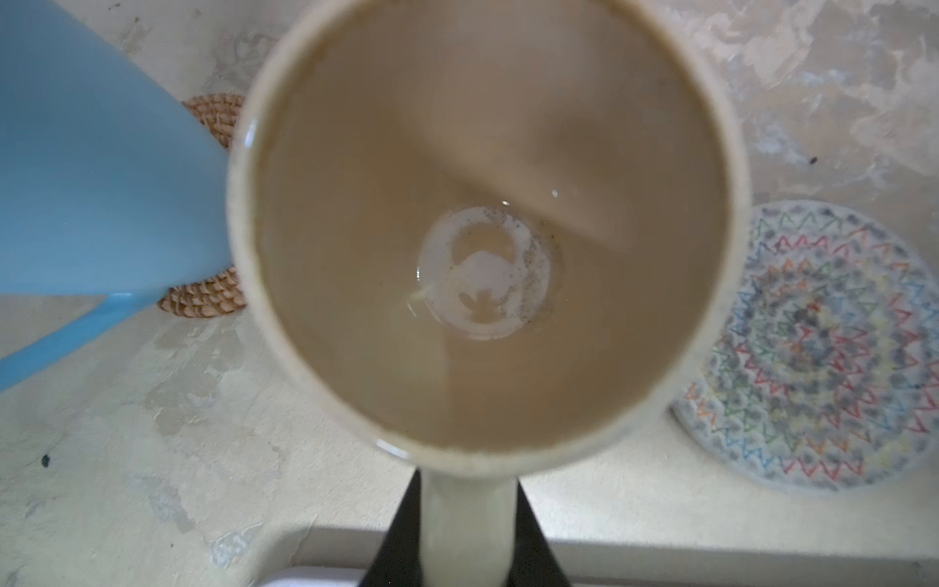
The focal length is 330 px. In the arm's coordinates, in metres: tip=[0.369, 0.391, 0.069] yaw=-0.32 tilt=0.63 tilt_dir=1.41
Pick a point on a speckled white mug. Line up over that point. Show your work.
Speckled white mug: pixel (467, 561)
Spot straight below the gripper: (466, 479)
Error right in the image ≈ 0.004 m
Error up in the image ≈ 0.000 m
Image right, in the arm's axes = (cos(yaw), sin(yaw)) = (cos(-0.32), sin(-0.32)) = (0.949, -0.315)
Image up, in the arm's axes = (-sin(yaw), cos(yaw)) = (0.315, 0.949)
Move = error right × image right + error up × image up = 0.004 × (0.949, -0.315) + 0.000 × (0.315, 0.949) = (0.004, -0.001) m
Goal = tip + move = (0.369, 0.391) + (0.004, -0.001) = (0.373, 0.390) m
Distance to move = √(0.004² + (-0.001)²) = 0.004 m
Already lined up (within 0.02 m)? 0.004 < 0.02, so yes
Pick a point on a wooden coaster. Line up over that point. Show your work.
Wooden coaster: pixel (210, 298)
Spot straight below the gripper: (466, 479)
Error right in the image ≈ -0.131 m
Error up in the image ≈ 0.055 m
Image right, in the arm's axes = (cos(yaw), sin(yaw)) = (cos(-0.32), sin(-0.32)) = (0.949, -0.315)
Image up, in the arm's axes = (-sin(yaw), cos(yaw)) = (0.315, 0.949)
Move = error right × image right + error up × image up = -0.131 × (0.949, -0.315) + 0.055 × (0.315, 0.949) = (-0.107, 0.093) m
Goal = tip + move = (0.369, 0.391) + (-0.107, 0.093) = (0.262, 0.484) m
Distance to move = √((-0.107)² + 0.093²) = 0.142 m
Already lined up (within 0.02 m)? 0.142 ≥ 0.02, so no
